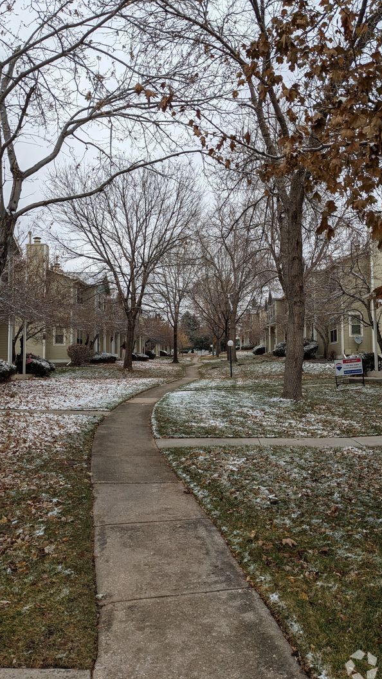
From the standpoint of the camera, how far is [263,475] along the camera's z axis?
5943 millimetres

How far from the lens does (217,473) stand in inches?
239

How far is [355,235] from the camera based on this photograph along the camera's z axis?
14.6 metres

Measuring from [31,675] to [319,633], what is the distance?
1607 mm

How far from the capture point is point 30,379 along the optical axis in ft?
67.4

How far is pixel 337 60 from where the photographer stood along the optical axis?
4.11m

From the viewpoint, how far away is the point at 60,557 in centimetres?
362

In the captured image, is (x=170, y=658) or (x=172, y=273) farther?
(x=172, y=273)

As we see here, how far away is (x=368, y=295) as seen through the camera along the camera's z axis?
78.8 feet

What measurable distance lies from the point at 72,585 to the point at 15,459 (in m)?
3.63

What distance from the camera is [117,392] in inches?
612

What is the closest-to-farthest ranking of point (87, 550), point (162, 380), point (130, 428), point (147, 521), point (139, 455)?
1. point (87, 550)
2. point (147, 521)
3. point (139, 455)
4. point (130, 428)
5. point (162, 380)

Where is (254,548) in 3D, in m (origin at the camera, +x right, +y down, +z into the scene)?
(0.53, 1.75, 3.84)

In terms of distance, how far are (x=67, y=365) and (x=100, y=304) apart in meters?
7.35

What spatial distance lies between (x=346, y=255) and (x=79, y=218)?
13.8 meters

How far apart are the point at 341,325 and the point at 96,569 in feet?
88.7

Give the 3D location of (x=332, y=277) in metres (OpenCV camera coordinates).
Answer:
(5.74, -2.51, 18.76)

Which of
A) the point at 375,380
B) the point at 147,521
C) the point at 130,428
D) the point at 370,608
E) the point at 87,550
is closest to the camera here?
the point at 370,608

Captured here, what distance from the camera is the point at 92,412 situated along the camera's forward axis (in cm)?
1117

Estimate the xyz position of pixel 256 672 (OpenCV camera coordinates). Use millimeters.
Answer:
(334, 1704, 2349)

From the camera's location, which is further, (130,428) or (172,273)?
(172,273)

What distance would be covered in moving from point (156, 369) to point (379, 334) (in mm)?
15312
